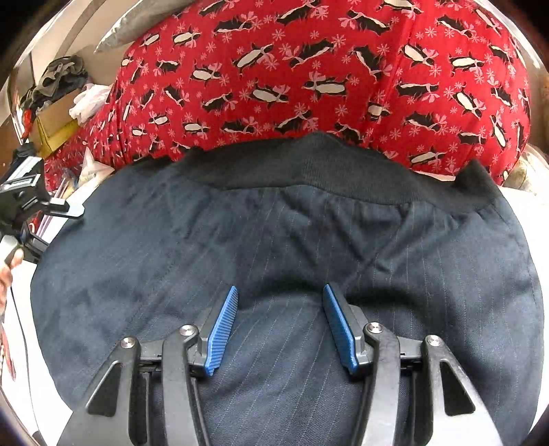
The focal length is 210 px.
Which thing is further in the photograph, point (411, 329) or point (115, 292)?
point (115, 292)

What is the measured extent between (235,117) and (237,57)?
0.316ft

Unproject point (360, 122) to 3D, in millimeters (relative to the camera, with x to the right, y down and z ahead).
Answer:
(114, -145, 241)

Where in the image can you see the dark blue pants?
[281,240]

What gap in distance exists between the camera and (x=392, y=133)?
234 millimetres

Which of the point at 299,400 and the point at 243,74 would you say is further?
the point at 243,74

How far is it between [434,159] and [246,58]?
30.1 centimetres

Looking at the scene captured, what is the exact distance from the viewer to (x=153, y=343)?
0.064 meters

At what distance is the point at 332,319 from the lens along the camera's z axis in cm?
9.1

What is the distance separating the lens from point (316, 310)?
0.107 meters

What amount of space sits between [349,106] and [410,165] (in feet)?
0.408

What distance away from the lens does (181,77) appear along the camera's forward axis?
0.243 meters

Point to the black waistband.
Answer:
[326, 168]

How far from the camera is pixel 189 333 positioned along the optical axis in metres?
0.068

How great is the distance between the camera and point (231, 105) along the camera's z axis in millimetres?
270

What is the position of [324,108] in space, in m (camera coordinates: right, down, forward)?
(0.065, -0.164, 0.243)

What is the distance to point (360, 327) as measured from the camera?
0.072m

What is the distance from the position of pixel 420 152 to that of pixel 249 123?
0.256 metres

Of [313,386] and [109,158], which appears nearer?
[313,386]

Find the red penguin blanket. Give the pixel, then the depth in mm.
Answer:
[308,69], 208 mm
